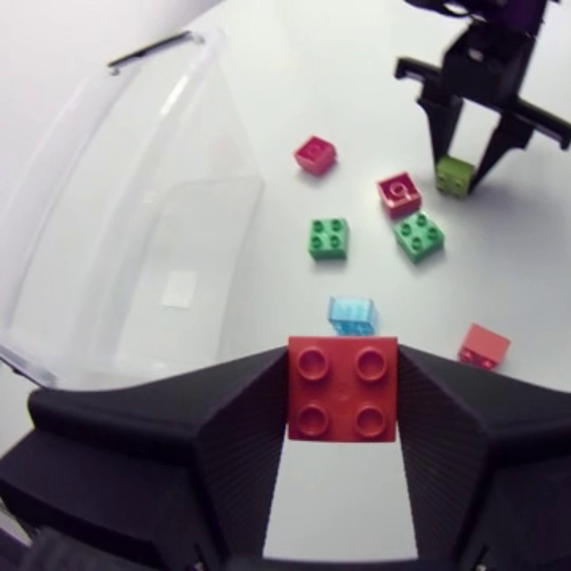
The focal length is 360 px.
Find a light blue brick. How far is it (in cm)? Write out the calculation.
Location: (349, 311)
Edge pixels: (329, 316), (376, 316)
Apparent size = 376 - 329 = 47 px
Real size ≈ 3.5 cm
Distance = focal length × real size / apparent size = 360 × 3.5 / 47 = 26.8 cm
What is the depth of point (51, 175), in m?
0.251
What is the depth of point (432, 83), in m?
0.267
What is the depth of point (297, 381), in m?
0.097
